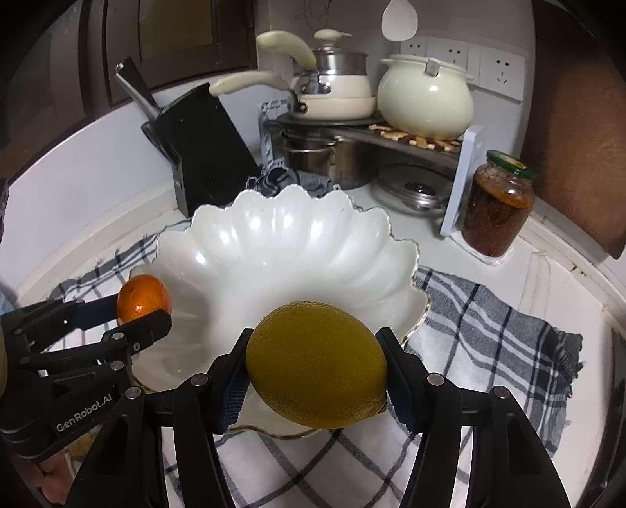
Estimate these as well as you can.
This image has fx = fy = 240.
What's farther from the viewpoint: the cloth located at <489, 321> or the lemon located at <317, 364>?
cloth

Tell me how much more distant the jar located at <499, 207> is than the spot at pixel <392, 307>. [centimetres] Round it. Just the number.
4

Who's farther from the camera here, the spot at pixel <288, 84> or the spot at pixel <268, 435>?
spot at pixel <288, 84>

